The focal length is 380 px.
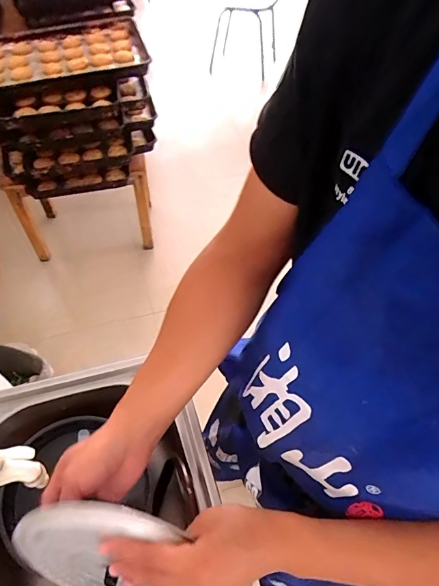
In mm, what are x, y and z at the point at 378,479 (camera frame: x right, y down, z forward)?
(137, 163, 329)

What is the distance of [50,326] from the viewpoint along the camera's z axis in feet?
4.941

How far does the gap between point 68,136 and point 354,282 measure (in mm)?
1293

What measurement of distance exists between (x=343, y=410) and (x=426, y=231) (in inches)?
6.64

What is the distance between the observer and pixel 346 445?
334mm

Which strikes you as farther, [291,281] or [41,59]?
[41,59]

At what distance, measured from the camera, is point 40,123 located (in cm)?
125.5

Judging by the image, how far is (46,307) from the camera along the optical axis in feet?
5.019

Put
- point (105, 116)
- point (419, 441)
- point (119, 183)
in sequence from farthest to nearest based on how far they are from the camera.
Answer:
point (119, 183) > point (105, 116) > point (419, 441)

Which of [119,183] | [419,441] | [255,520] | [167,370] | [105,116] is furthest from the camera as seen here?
[119,183]

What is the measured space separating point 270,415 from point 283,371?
5.3 centimetres

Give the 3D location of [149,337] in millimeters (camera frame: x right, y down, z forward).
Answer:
(-308, 201, 1659)

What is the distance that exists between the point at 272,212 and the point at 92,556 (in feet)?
1.346

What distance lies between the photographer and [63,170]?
1.354m

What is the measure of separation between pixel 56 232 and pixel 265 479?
1.853m

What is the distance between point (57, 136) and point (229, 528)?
4.388ft

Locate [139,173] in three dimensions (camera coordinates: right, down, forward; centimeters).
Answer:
(-31.0, -44.5, 152.0)

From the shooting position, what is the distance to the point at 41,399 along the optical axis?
0.582 metres

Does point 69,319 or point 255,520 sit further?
point 69,319

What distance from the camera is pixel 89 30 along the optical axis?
151.6cm

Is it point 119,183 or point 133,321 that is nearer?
point 119,183

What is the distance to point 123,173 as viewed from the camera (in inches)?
57.42

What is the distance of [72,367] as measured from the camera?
148.8 cm
